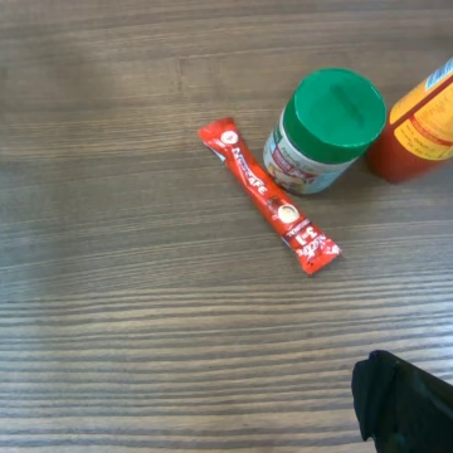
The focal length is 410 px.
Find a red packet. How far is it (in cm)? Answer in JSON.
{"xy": [315, 249], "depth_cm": 32.4}
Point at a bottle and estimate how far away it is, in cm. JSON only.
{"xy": [443, 113], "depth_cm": 27.8}
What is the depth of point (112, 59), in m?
0.391
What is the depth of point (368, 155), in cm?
35.6
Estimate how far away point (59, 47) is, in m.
0.394
